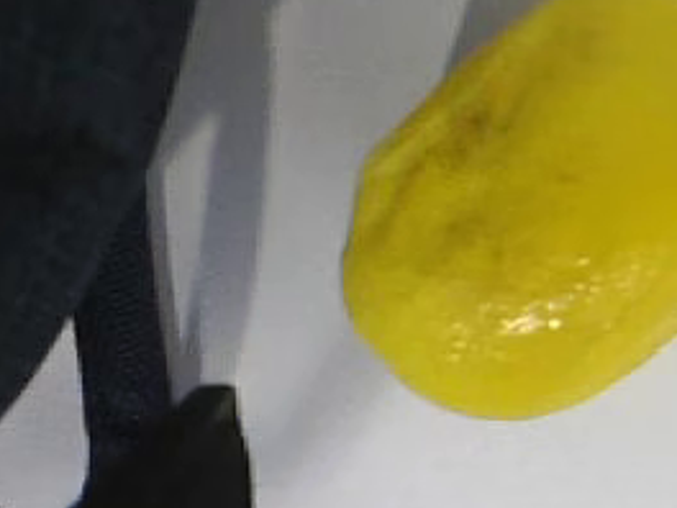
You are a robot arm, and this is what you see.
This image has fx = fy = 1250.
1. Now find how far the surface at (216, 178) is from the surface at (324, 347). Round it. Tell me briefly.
About 3 centimetres.
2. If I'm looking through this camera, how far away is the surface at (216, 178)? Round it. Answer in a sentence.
The depth is 22 centimetres.
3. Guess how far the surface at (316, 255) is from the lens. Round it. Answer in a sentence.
The depth is 22 centimetres.
